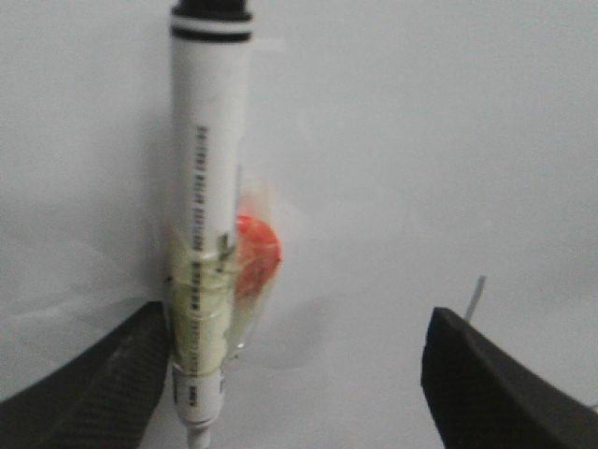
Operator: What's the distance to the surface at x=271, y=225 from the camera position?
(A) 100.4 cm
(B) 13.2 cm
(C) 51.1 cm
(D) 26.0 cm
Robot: B
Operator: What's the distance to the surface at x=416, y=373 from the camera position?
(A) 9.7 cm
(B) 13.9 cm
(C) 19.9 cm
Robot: C
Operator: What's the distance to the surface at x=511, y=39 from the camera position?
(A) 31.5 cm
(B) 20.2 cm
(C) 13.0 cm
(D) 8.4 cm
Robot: C
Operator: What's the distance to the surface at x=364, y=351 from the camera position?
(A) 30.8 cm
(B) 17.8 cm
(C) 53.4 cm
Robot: B
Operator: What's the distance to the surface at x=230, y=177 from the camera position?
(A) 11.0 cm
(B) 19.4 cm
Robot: A
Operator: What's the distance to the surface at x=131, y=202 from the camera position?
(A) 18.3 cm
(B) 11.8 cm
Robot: B
